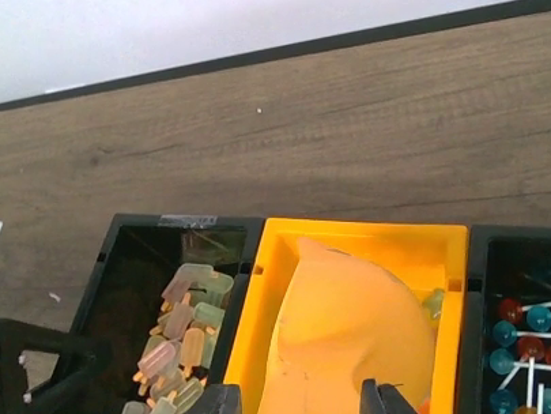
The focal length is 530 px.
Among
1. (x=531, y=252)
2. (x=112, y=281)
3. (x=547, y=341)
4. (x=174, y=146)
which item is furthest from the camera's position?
(x=174, y=146)

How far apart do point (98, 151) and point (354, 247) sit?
13.26 inches

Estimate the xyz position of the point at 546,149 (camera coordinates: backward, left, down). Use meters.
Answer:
(-0.369, -0.191, -0.041)

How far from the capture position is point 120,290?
37.3 centimetres

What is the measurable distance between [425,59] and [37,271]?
15.57 inches

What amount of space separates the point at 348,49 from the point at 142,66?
0.24 meters

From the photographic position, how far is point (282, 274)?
321 millimetres

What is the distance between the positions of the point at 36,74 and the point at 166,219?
0.38m

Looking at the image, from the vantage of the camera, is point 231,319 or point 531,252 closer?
point 531,252

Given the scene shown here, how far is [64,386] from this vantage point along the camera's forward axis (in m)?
0.31

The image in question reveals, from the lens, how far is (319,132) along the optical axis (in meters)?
0.45

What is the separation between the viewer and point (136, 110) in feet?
1.82

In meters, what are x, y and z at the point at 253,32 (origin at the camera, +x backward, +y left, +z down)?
(-0.539, 0.021, -0.175)

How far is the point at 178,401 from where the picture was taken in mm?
365

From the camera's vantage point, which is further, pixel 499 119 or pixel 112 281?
pixel 499 119

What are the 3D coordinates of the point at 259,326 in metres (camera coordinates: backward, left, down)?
(-0.301, 0.009, 0.068)

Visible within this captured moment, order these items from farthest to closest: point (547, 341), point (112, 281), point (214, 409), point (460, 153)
1. point (460, 153)
2. point (112, 281)
3. point (547, 341)
4. point (214, 409)

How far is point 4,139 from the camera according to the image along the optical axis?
62.0cm

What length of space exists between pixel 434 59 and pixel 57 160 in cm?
38.8

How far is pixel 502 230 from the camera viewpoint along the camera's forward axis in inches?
10.65

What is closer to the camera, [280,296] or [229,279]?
[280,296]

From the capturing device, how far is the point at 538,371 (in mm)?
288

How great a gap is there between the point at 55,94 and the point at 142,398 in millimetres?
413
